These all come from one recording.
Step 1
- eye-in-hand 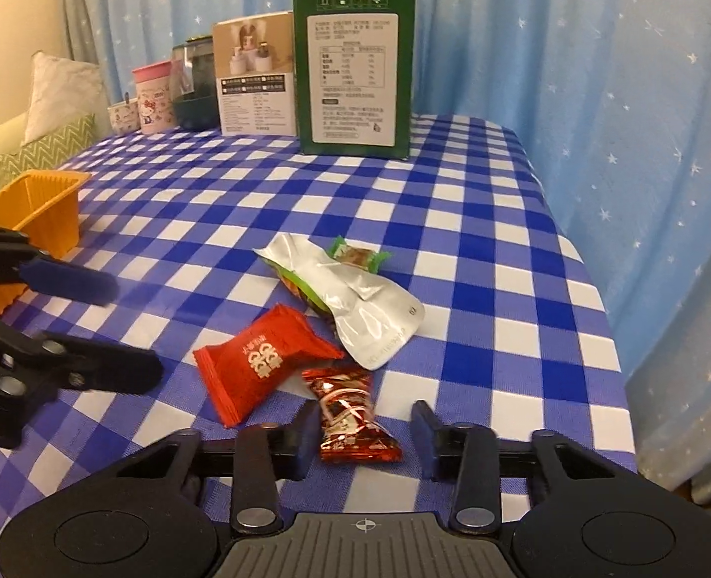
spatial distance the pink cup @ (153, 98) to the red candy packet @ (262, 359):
25.6 in
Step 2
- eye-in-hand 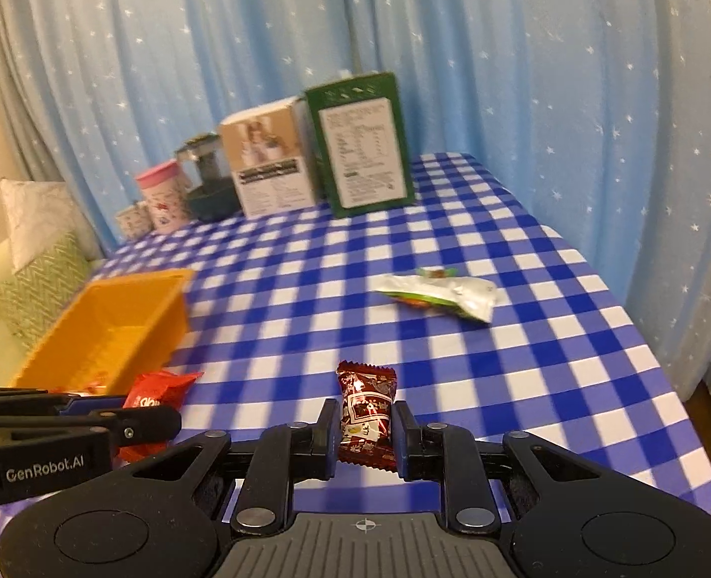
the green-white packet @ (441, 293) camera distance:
13.5 in
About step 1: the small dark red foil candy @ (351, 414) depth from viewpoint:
6.0 in
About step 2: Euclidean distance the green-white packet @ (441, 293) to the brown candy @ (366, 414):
8.9 in
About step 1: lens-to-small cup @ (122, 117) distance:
23.8 in
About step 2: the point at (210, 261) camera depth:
21.7 in
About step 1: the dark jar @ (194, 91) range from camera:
22.0 in
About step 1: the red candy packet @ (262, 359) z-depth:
6.7 in
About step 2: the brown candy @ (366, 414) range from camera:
5.3 in
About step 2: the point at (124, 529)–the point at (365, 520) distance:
1.7 in
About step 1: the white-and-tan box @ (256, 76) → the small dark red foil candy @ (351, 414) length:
19.0 in
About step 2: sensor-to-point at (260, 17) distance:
28.6 in
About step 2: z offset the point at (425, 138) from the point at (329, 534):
28.3 in
